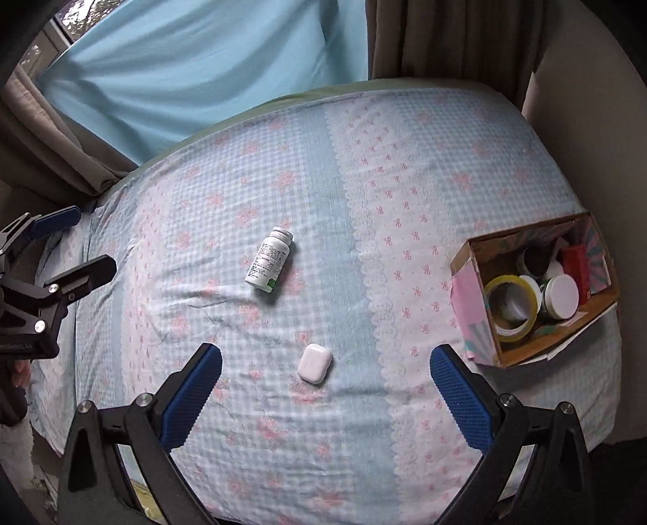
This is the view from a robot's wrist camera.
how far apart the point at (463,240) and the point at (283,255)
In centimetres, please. 31.2 centimeters.
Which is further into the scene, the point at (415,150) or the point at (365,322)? The point at (415,150).
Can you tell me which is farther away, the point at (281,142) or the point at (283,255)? The point at (281,142).
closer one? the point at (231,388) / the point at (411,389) The point at (411,389).
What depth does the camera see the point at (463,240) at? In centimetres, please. 37.7 centimeters.
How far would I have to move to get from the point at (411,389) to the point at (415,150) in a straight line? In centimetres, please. 45.7 centimeters.
